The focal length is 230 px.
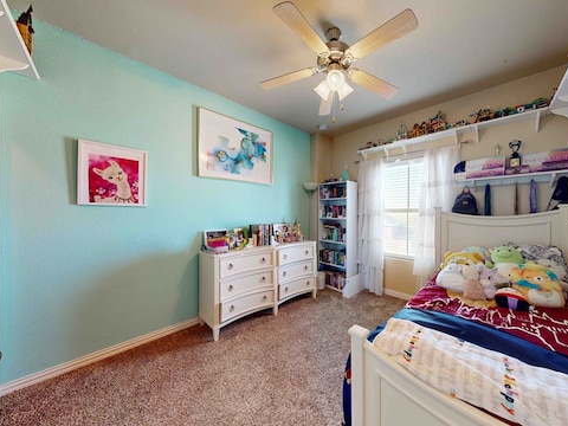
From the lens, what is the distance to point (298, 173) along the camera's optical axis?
140 inches

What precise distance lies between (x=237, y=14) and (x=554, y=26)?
217cm

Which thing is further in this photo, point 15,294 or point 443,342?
point 15,294

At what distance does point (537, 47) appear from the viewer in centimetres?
152

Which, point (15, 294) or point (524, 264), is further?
point (15, 294)

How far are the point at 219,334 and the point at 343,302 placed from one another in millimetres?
1466

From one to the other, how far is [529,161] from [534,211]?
0.47 m

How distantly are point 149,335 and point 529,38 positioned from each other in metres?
3.93

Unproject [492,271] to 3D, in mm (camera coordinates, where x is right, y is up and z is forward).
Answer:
(1568, -438, 1509)

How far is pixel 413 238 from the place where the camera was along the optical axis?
2820mm

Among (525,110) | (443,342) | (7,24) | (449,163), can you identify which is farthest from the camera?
(449,163)

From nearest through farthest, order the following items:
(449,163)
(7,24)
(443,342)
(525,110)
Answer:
(443,342), (7,24), (525,110), (449,163)

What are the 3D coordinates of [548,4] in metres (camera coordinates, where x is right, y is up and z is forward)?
(1.63, 1.29, 1.19)

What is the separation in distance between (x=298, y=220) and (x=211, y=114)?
1.80 metres

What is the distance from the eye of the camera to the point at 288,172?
135 inches

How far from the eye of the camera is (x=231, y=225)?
2.91 meters

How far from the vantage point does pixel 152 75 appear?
2.35 metres

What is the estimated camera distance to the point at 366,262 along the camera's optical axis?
126 inches

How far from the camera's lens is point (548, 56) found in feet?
5.20

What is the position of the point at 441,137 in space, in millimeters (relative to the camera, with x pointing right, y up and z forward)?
(1873, 877, 2468)

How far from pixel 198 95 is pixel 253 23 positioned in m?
1.14

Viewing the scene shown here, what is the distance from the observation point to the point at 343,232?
3363mm

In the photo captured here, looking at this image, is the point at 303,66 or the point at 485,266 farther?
the point at 303,66
